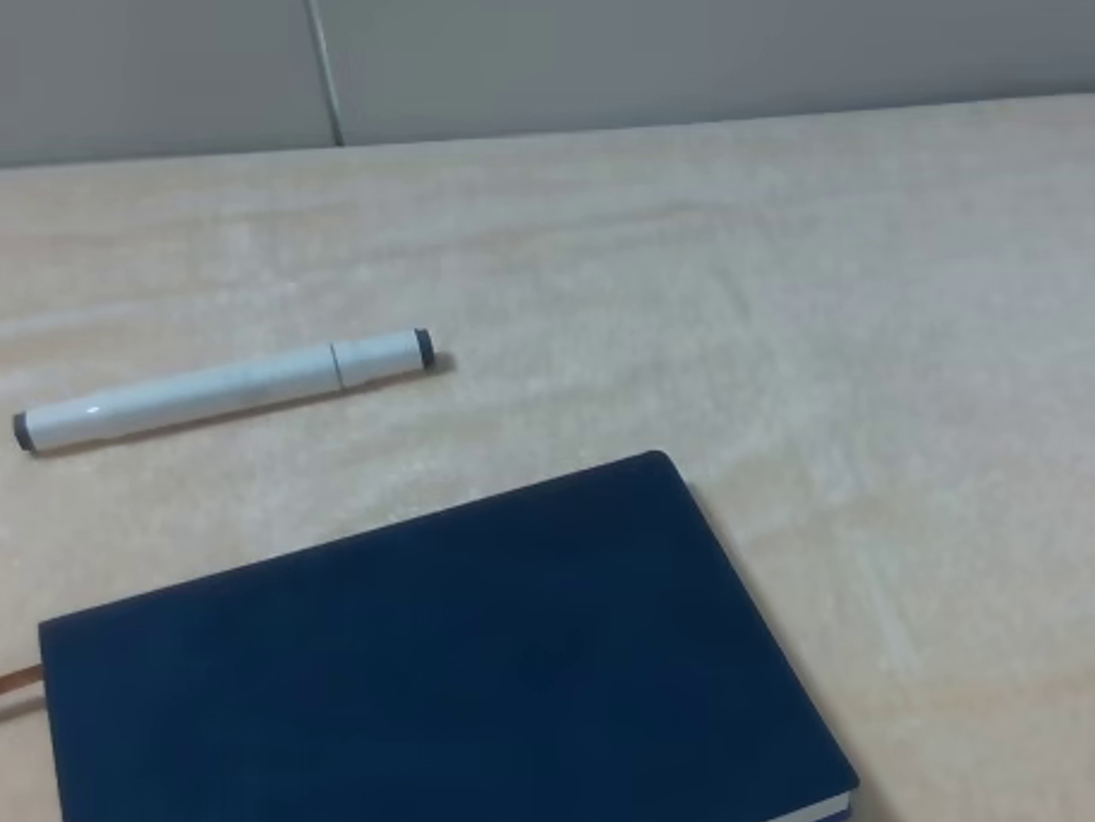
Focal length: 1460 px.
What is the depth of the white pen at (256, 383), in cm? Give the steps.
Real size ≈ 14.8 cm
Endpoints: (14, 433), (432, 347)
Size in pixels = √((432 − 14)² + (433 − 347)²) = 427 px
Depth = focal length × real size / size in pixels = 1460 × 14.8 / 427 = 50.6 cm
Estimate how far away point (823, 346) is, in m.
0.55
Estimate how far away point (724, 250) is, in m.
0.59
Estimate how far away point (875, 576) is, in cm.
47.8
